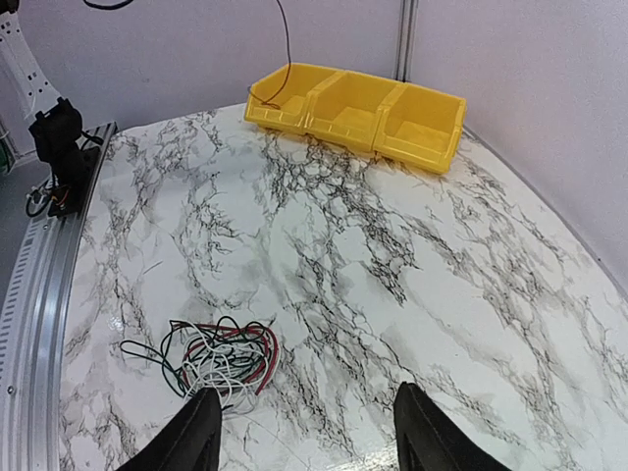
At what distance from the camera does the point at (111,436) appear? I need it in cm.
The camera is 24.2 cm from the point at (111,436).
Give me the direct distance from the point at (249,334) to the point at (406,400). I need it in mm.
About 258 mm, straight-line.
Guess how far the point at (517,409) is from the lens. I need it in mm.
Depth: 251 mm.
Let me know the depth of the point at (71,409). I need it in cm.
Estimated at 25.4 cm.
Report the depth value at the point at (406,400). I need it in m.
Estimated at 0.085 m.
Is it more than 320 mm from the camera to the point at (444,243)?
Yes.
